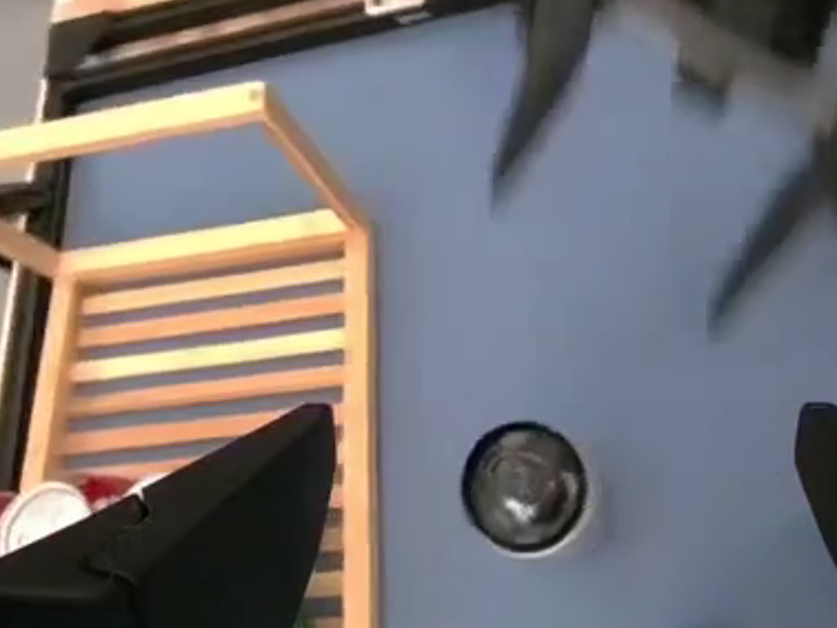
required lateral move for the red cola can near (x=52, y=504):
Left
the red cola can near (x=52, y=504) forward offset from the fingertips along the tool axis:
21.1 cm
